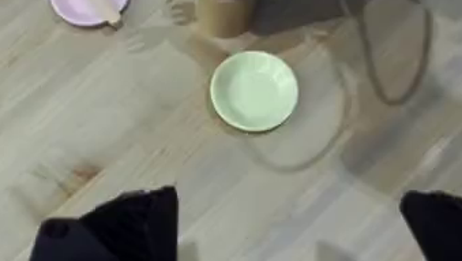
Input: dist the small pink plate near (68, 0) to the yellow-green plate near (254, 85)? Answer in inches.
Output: about 8.0 inches
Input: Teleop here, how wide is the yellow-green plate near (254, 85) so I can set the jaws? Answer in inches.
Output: about 3.1 inches
